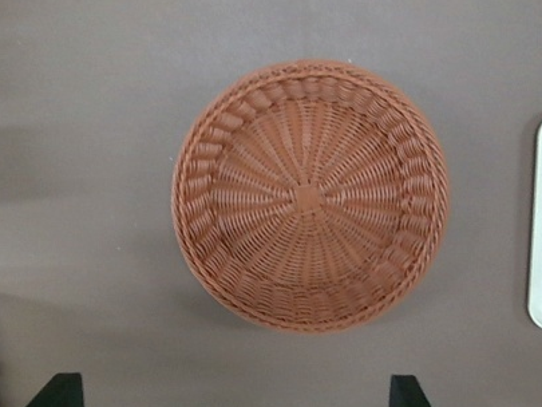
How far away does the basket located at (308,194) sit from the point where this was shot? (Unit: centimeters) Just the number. 58.9
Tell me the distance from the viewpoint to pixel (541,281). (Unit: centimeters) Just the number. 61.1
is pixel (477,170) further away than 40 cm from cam Yes.
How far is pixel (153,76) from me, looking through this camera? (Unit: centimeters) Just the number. 58.5
